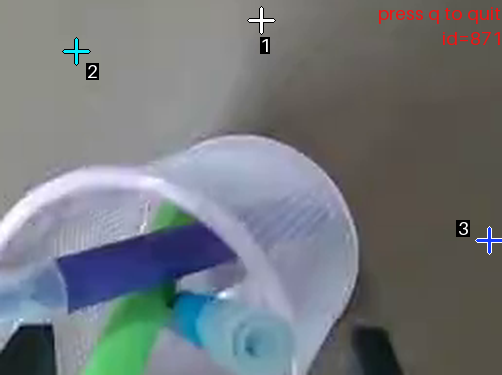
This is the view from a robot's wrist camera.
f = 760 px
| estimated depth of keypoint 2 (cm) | 28.4 |
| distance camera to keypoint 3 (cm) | 25.1 |
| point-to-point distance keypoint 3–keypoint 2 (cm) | 16.4 |
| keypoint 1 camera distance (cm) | 25.9 |
